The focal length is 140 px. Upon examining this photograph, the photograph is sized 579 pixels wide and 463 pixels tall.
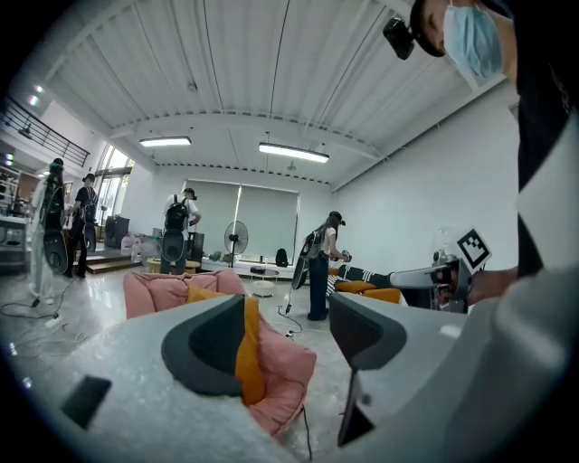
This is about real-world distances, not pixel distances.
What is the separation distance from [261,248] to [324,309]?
8.102 feet

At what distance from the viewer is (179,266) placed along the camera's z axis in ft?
5.899

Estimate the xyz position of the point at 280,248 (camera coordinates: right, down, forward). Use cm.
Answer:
(-24.5, 58.5, 385.8)

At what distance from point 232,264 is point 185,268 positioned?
3.879 ft

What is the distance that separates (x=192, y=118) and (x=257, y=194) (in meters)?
2.513

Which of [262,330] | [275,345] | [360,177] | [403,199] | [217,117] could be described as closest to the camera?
[275,345]

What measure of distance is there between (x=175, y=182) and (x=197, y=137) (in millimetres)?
1916

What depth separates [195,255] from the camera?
8.609 ft

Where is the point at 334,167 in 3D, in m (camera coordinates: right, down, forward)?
(1.096, -1.445, 3.028)

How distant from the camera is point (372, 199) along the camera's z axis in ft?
8.407

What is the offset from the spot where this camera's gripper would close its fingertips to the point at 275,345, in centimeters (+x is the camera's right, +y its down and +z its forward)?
(-6.6, 47.0, 38.1)

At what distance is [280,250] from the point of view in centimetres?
375.8

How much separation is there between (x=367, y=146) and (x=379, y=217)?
1.354m

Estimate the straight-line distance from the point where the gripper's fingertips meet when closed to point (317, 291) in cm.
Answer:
184.1

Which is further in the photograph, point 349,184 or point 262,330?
point 349,184

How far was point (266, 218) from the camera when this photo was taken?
3846mm

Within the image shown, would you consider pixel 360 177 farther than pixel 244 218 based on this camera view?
No

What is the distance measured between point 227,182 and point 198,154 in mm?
1072

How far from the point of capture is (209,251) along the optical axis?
136.04 inches

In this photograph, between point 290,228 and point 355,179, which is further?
point 290,228

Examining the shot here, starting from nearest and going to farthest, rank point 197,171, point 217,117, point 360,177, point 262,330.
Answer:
point 262,330, point 217,117, point 360,177, point 197,171

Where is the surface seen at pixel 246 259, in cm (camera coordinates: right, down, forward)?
(-117.3, 87.5, 366.5)

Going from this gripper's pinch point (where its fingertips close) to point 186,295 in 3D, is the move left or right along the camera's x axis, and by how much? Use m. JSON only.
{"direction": "left", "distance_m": 0.525}

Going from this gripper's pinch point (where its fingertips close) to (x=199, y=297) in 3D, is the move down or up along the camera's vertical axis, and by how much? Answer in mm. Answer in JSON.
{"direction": "down", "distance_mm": 264}

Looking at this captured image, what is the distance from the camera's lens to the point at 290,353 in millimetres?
440

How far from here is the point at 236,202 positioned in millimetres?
3708

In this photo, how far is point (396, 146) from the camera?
165.3 centimetres
